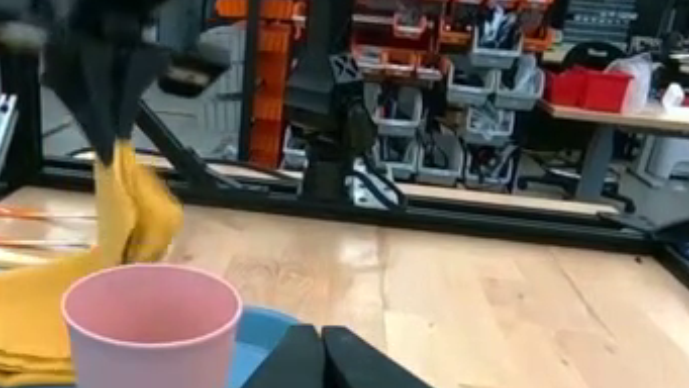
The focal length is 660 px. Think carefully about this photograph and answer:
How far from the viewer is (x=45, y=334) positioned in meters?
0.425

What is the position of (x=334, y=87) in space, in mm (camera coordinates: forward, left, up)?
(690, 14, 109)

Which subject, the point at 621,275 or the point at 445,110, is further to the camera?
the point at 445,110

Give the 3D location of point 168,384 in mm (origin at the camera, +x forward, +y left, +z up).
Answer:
(263, 74, -81)

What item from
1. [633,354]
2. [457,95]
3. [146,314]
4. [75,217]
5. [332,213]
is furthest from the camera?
[457,95]

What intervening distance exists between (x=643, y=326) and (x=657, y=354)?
48mm

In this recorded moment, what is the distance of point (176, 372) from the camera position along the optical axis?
0.263m

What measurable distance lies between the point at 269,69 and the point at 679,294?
7.619 ft

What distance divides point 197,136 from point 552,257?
2.596 m

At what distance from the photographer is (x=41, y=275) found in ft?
1.508

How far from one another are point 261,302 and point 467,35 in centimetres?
202.0

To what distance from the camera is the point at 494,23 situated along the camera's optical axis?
2.334 m

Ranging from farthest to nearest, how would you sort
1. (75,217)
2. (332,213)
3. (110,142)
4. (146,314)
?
1. (332,213)
2. (75,217)
3. (110,142)
4. (146,314)

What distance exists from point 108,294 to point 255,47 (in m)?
2.581

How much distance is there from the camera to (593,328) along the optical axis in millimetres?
573

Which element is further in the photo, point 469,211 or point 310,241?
point 469,211

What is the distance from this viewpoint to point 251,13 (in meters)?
2.755

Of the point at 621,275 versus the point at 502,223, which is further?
the point at 502,223

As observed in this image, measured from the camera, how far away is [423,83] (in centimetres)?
244.6

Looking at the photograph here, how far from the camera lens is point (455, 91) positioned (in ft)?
7.676

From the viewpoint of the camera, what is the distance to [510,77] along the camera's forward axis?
2.401 meters

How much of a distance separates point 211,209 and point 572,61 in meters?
2.266

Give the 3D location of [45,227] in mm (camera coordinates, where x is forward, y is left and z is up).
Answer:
(633, 307, -33)
